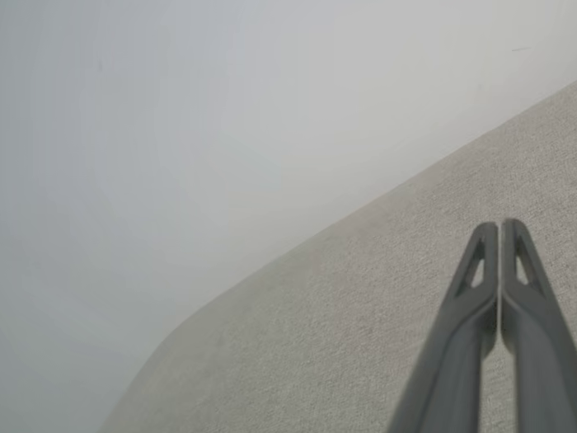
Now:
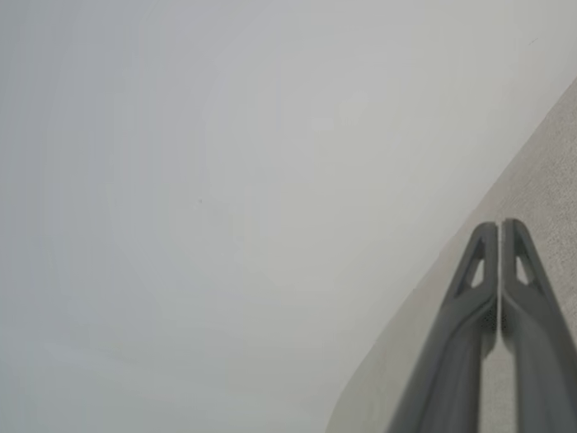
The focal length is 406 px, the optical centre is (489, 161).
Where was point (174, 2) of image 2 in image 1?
out of view
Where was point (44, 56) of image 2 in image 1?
out of view
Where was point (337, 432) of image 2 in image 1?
[167, 361]
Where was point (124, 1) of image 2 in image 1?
out of view
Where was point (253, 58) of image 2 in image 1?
out of view
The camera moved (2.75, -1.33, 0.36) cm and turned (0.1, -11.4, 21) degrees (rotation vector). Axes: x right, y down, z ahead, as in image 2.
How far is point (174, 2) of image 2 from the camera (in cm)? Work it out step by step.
Same point in image 1: out of view, so can't triangulate
Estimated depth ≈ 45.8 cm
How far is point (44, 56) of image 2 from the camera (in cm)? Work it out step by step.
Same point in image 1: out of view, so can't triangulate
Estimated depth ≈ 45.9 cm
